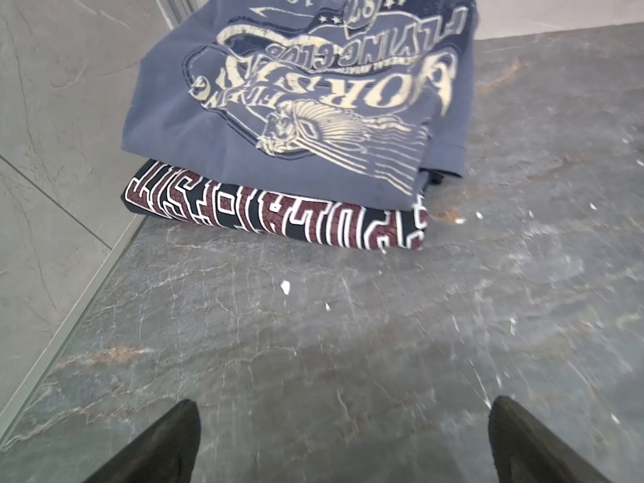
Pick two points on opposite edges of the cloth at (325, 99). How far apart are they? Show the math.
Actual span: about 25.8 cm
Opposite edges: (136, 89), (471, 107)
Span in the image = sqrt((471 - 136)^2 + (107 - 89)^2) = 335 px
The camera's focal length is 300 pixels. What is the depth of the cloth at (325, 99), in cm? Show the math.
Distance from the camera = focal length * actual span / span in the image = 300 * 25.8 / 335 = 23.1 cm
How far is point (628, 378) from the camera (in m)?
0.145
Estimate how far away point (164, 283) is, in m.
0.230
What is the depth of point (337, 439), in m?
0.151
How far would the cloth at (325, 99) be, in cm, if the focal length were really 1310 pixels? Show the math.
Distance from the camera = focal length * actual span / span in the image = 1310 * 25.8 / 335 = 100.9 cm
